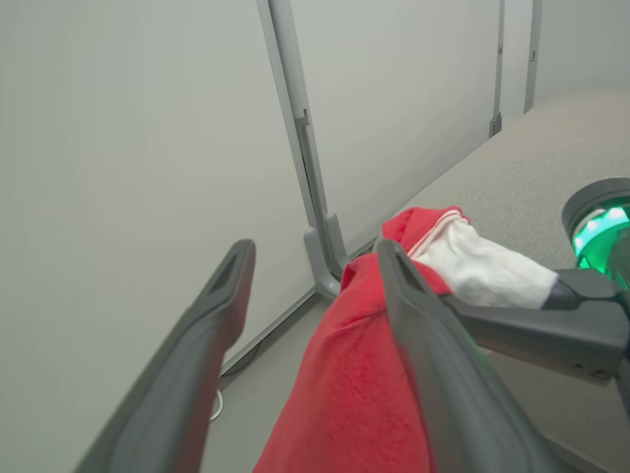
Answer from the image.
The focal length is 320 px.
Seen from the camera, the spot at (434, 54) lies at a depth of ninety-five centimetres.
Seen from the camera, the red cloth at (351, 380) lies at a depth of twelve centimetres.
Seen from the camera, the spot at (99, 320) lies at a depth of fifty centimetres.
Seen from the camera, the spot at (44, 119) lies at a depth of thirty-nine centimetres.
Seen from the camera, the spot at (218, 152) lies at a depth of fifty-six centimetres.
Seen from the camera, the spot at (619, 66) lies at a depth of one hundred centimetres.
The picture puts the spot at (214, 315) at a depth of eight centimetres.
